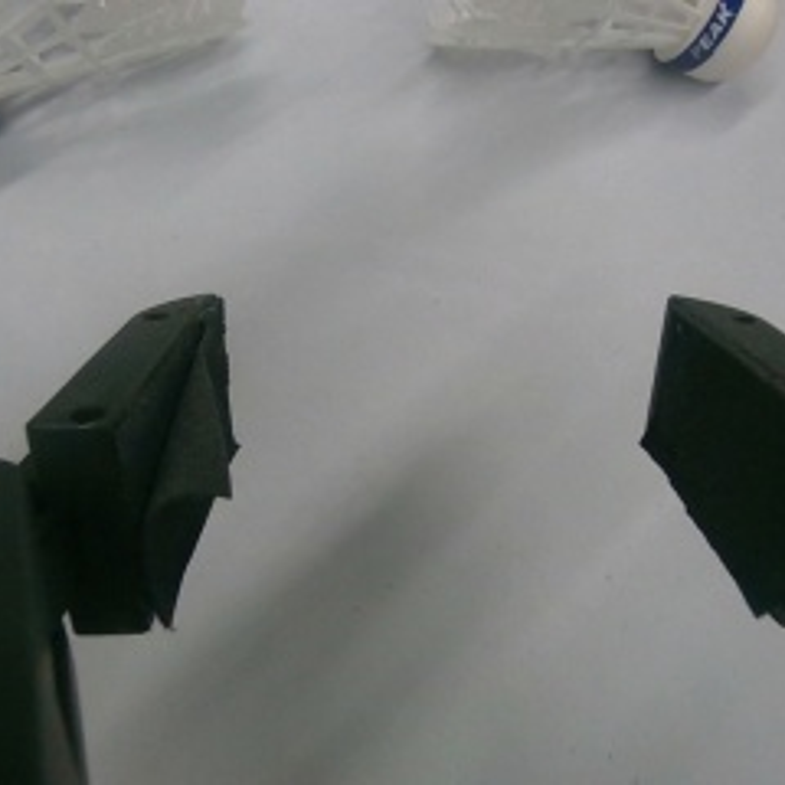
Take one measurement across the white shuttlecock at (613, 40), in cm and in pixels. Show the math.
Actual size ≈ 8.0 cm
Endpoints: (433, 40), (767, 40)
Apparent size = 767 − 433 = 334 px
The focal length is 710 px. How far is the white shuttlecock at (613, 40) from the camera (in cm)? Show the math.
Distance = focal length × actual size ÷ apparent size = 710 × 8.0 ÷ 334 = 17.0 cm
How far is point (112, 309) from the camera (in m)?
0.152
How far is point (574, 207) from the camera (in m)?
0.170
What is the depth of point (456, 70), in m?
0.179
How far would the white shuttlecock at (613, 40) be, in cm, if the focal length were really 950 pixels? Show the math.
Distance = focal length × actual size ÷ apparent size = 950 × 8.0 ÷ 334 = 22.8 cm
